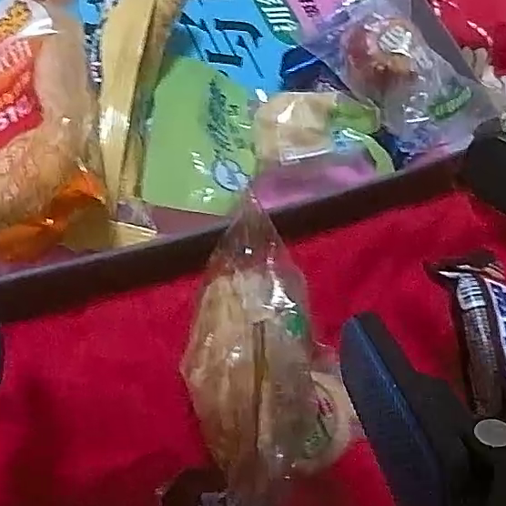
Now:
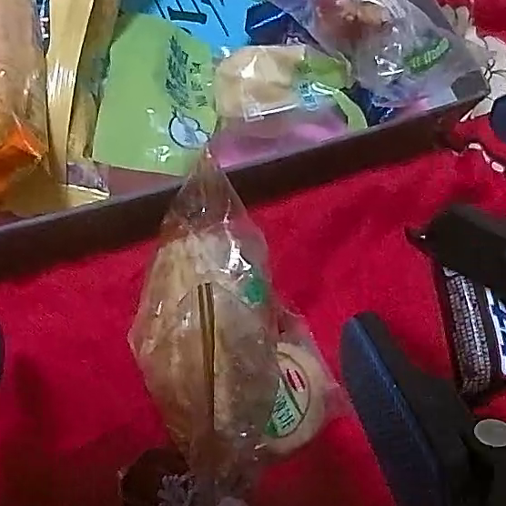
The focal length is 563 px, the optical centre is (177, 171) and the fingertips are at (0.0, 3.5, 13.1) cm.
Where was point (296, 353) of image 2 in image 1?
[325, 381]
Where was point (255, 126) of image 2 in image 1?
[291, 169]
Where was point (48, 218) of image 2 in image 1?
[103, 256]
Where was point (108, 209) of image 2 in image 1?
[158, 247]
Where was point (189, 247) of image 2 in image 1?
[236, 285]
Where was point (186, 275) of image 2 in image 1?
[233, 310]
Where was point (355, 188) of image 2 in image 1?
[382, 228]
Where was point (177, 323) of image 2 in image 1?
[228, 355]
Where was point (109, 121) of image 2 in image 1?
[156, 162]
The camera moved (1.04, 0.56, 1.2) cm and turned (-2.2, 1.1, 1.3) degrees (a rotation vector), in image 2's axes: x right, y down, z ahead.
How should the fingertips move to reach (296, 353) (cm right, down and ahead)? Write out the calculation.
In image 1: (325, 381)
Lens distortion: too large to triangulate
Depth ≈ 16.2 cm
Right of the camera ≈ 3.6 cm
Down from the camera ≈ 5.5 cm
From the fingertips = (right, down, depth) - fingertips = (3.6, 5.5, 16.2) - (0.0, 3.5, 13.1) = (3.6, 2.0, 3.1) cm
Between the fingers? no
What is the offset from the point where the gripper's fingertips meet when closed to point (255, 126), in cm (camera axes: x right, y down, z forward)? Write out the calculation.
In image 1: (291, 169)
Lens distortion: small
With the camera's turn undone = (291, 169) rotated by (2.2, -1.1, -1.3) degrees = (280, 145)
Disparity in x = 280 - 255 = 25 px
Pixels from centre = 280 - 177 = 103 px
Depth = (focal length * move right - pixels from centre * move ahead) / disparity = (563 * 1.04 - 103 * 1.2) / 25 = (585.52 - 123.6) / 25 = 461.92 / 25 = 18.5 cm
Right of the camera = (x - centre x) * depth / focal length = (255 - 177) * 18.5 / 563 = 2.6 cm
Down from the camera = (y - centre y) * depth / focal length = (126 - 171) * 18.5 / 563 = -1.5 cm
From the fingertips = (right, down, depth) - fingertips = (2.6, -1.5, 18.5) - (0.0, 3.5, 13.1) = (2.6, -5.0, 5.4) cm
Between the fingers? no
